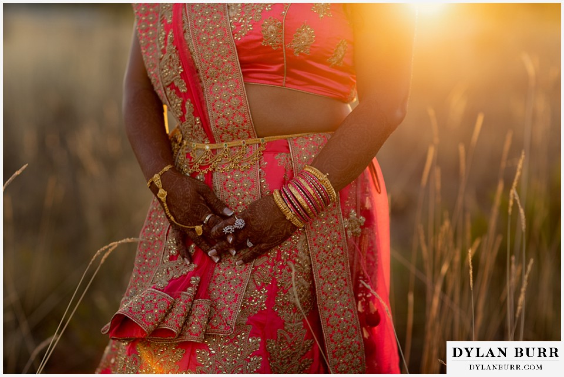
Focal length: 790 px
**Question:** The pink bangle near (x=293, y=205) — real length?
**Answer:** about 6.0 centimetres

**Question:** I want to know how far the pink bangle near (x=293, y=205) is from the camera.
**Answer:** about 111.8 centimetres

